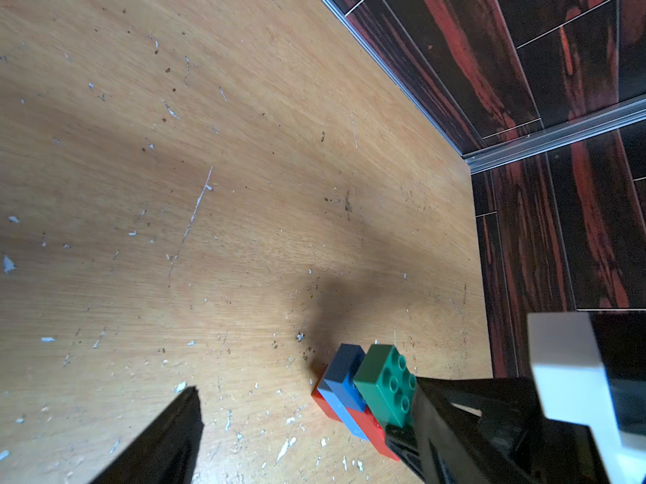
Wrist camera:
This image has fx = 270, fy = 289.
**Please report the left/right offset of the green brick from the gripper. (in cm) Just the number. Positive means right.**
5.3

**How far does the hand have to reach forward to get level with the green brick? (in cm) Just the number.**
5.8

